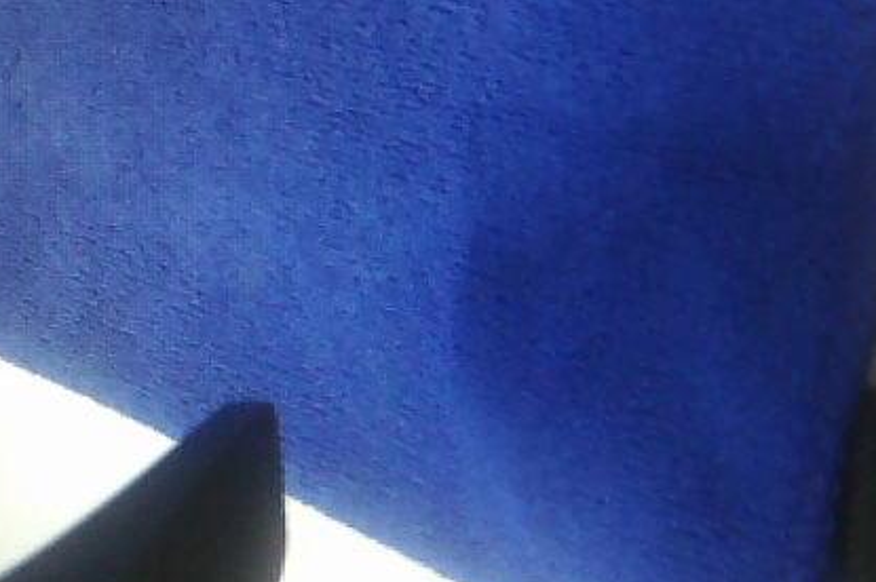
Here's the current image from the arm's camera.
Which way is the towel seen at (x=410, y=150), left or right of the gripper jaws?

Left.

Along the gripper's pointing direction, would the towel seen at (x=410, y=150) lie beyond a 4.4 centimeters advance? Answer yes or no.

No.

